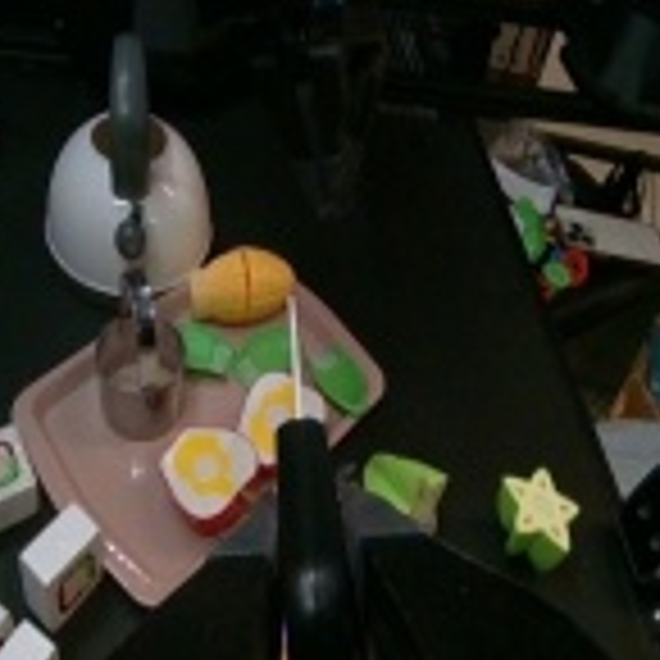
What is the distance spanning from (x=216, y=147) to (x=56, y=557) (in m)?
0.341

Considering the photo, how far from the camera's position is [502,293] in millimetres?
577

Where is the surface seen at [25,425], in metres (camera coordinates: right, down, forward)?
(-0.181, 0.042, 0.412)

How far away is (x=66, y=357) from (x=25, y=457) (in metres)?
0.081

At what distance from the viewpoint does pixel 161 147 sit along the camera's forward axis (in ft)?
1.581

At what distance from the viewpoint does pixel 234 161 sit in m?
0.607

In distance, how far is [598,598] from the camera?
0.433 metres

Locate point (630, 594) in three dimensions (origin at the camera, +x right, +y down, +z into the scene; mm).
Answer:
(186, 123, 440)

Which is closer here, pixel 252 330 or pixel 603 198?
pixel 252 330

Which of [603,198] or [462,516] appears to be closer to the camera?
[462,516]

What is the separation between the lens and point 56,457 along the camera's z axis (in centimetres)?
41.0

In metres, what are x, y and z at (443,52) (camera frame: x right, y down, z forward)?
(0.119, -0.219, 0.780)

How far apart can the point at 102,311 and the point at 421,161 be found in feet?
1.018

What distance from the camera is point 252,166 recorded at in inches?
24.00

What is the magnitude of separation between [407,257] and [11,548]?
33.8cm

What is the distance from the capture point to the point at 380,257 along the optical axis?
0.574 m

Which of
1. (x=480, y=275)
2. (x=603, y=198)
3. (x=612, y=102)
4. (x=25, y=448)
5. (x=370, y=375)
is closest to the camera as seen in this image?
(x=25, y=448)

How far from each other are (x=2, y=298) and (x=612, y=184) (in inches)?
34.99

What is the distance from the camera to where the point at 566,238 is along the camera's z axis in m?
0.899

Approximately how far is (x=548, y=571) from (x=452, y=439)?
0.291 feet

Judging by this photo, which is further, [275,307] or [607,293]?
[607,293]

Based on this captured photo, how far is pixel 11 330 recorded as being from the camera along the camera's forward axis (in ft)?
1.518

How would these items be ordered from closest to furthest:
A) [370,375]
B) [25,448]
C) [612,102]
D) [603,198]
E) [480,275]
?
[25,448]
[370,375]
[480,275]
[612,102]
[603,198]
